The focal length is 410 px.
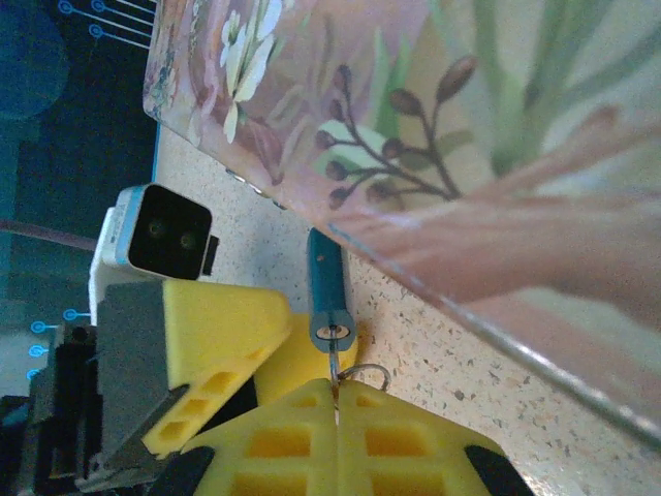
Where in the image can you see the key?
(333, 365)

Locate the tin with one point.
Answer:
[434,114]

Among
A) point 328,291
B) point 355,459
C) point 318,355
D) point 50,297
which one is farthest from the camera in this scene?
point 50,297

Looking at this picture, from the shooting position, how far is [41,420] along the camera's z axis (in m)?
0.140

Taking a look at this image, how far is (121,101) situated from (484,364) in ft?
2.269

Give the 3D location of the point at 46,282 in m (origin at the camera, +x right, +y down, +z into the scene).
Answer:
(-0.429, 0.046, 0.602)

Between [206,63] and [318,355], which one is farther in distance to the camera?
[318,355]

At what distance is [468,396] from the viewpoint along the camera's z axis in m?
0.134

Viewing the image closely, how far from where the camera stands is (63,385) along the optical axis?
0.144m

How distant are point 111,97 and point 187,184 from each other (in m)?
0.303

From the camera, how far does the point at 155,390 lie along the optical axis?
0.115 metres

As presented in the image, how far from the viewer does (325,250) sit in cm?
10.0

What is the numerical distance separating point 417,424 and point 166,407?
0.078 metres

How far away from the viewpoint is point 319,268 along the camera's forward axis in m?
0.099

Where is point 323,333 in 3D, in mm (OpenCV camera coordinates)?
(-2, 20, 101)

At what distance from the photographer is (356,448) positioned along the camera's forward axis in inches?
2.49

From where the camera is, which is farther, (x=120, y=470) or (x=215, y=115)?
(x=120, y=470)

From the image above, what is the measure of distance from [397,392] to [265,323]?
68mm

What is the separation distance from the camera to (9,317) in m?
0.580
